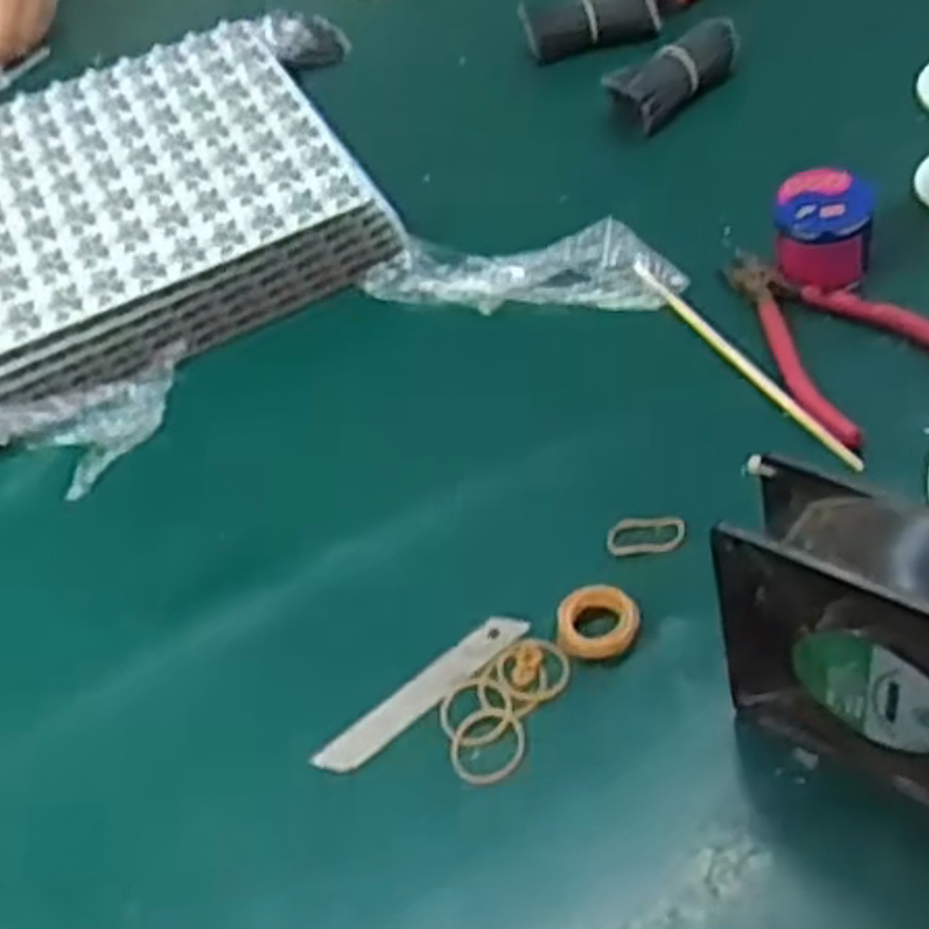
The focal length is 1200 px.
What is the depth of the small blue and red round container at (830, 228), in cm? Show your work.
Endpoints: (824, 167), (824, 289)
True size ≈ 6.5 cm
Size in the image = 289 − 167 = 122 px
Depth = focal length × true size / size in the image = 1200 × 6.5 / 122 = 63.9 cm
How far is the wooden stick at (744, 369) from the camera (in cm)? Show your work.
Endpoints: (632, 265), (861, 470)
True size ≈ 15.5 cm
Size in the image = √((861 − 632)² + (470 − 265)²) = 307 px
Depth = focal length × true size / size in the image = 1200 × 15.5 / 307 = 60.6 cm
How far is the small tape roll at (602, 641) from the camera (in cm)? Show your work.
Endpoints: (555, 623), (641, 623)
True size ≈ 3.6 cm
Size in the image = 641 − 555 = 86 px
Depth = focal length × true size / size in the image = 1200 × 3.6 / 86 = 50.2 cm
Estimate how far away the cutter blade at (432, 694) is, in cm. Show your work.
Endpoints: (325, 770), (515, 619)
True size ≈ 10.3 cm
Size in the image = √((515 − 325)² + (770 − 619)²) = 243 px
Depth = focal length × true size / size in the image = 1200 × 10.3 / 243 = 50.9 cm
